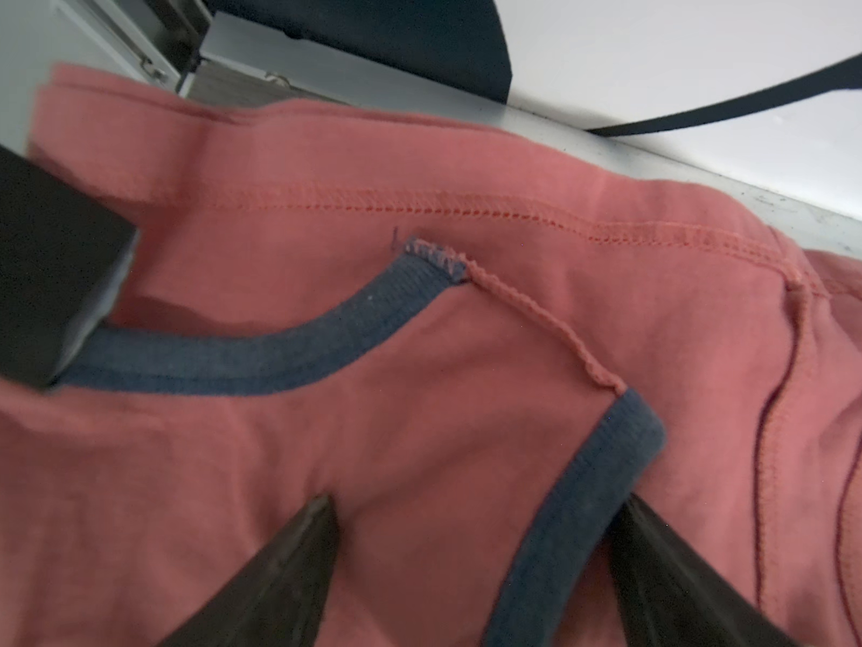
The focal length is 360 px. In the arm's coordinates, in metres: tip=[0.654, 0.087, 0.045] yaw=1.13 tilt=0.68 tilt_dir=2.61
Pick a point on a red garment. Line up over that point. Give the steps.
Red garment: pixel (793, 369)
Spot straight below the gripper: (459, 515)
Offset right in the picture ≈ 0.097 m
Offset up in the picture ≈ 0.037 m
Picture right, in the arm's axes = (cos(yaw), sin(yaw)) = (cos(1.13), sin(1.13)) = (0.427, 0.904)
Picture up, in the arm's axes = (-sin(yaw), cos(yaw)) = (-0.904, 0.427)
Move = offset right · picture right + offset up · picture up = 0.097 · (0.427, 0.904) + 0.037 · (-0.904, 0.427) = (0.008, 0.103) m
Target = tip + move = (0.654, 0.087) + (0.008, 0.103) = (0.662, 0.190) m
Distance to move = √(0.008² + 0.103²) = 0.103 m
Lined up before moving (within 0.02 m)? 0.103 ≥ 0.02, so no
